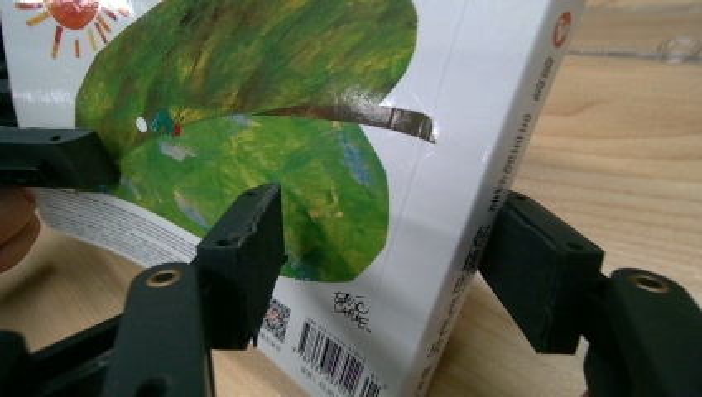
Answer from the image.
Which one is more in the foreground, pixel (239, 308) or pixel (638, 199)? Answer: Pixel (239, 308).
Identify the one closer to the camera: pixel (355, 293) or pixel (53, 192). Answer: Pixel (355, 293).
In the actual world, pixel (239, 308) is how far from pixel (53, 192)? Answer: 6.2 in.
Identify the one closer to the camera: pixel (93, 149) or pixel (315, 172). Answer: Pixel (315, 172).
distance camera pixel (552, 344) Answer: 2.7 in.
